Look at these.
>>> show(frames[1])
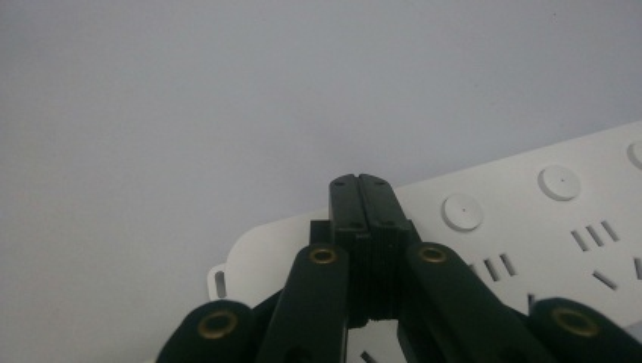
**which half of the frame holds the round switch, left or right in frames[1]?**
right

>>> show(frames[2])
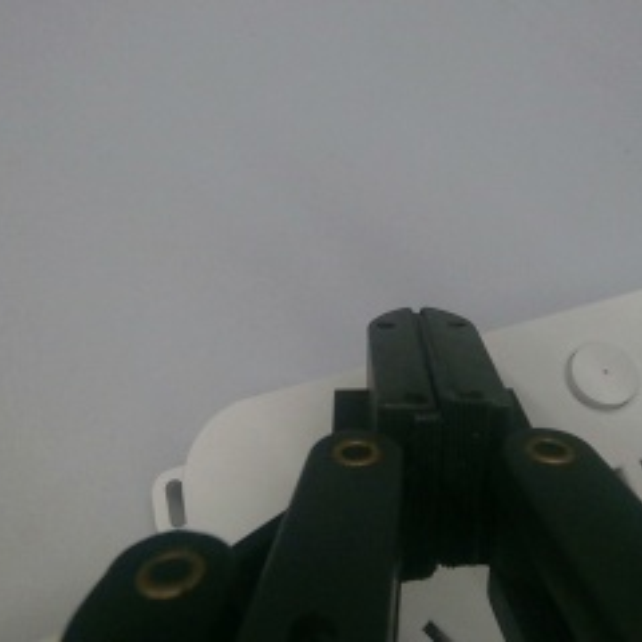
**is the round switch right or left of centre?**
right

